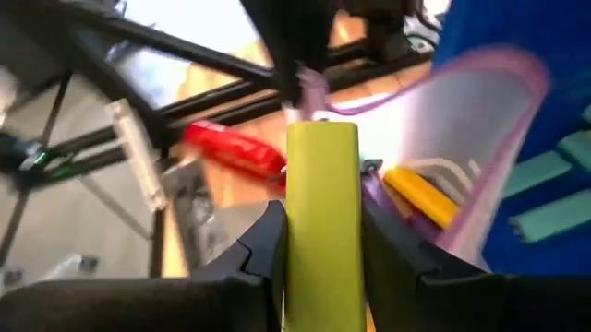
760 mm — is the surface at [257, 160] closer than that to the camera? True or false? True.
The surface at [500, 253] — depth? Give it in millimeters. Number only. 271
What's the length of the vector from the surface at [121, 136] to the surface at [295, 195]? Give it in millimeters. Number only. 385
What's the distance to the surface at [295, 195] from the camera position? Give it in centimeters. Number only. 9.4
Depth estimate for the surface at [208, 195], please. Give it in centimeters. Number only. 39.6
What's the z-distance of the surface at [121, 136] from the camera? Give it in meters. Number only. 0.397
